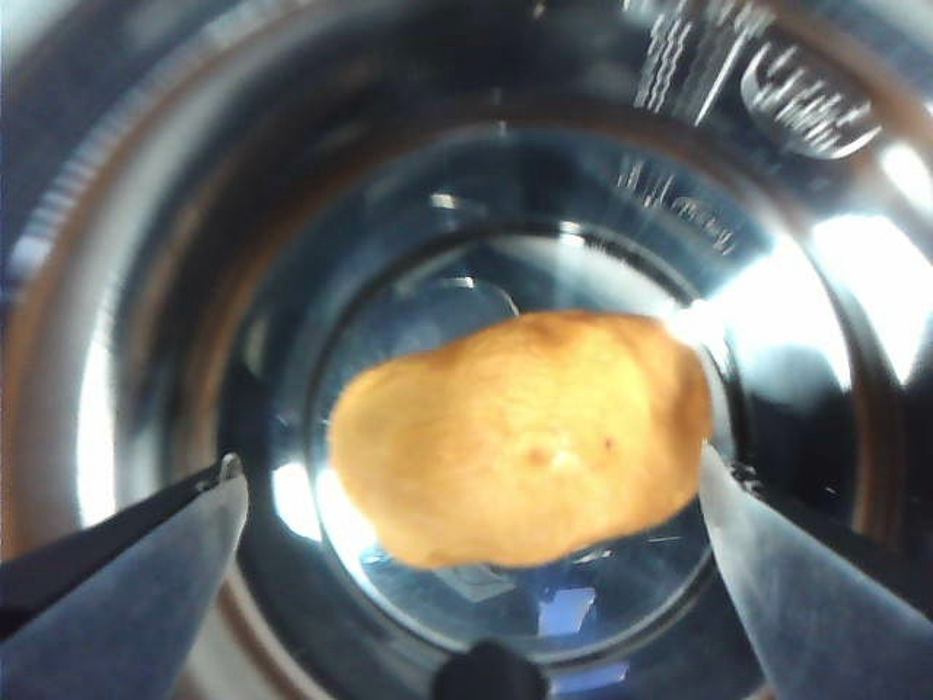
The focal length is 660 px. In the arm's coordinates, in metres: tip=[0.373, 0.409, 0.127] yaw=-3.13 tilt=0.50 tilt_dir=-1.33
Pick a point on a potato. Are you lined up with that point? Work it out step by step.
Potato: pixel (524, 436)
Where the gripper would land: (481, 472)
Offset right in the image ≈ 0.009 m
Offset up in the image ≈ 0.008 m
Image right, in the arm's axes = (cos(yaw), sin(yaw)) = (cos(-3.13), sin(-3.13)) = (-1.000, -0.012)
Image up, in the arm's axes = (-sin(yaw), cos(yaw)) = (0.012, -1.000)
Move = offset right × image right + offset up × image up = 0.009 × (-1.000, -0.012) + 0.008 × (0.012, -1.000) = (-0.009, -0.008) m
Target = tip + move = (0.373, 0.409) + (-0.009, -0.008) = (0.364, 0.401) m
Length of the move = √((-0.009)² + (-0.008)²) = 0.012 m
Lined up (within 0.02 m)? 0.012 < 0.02, so yes
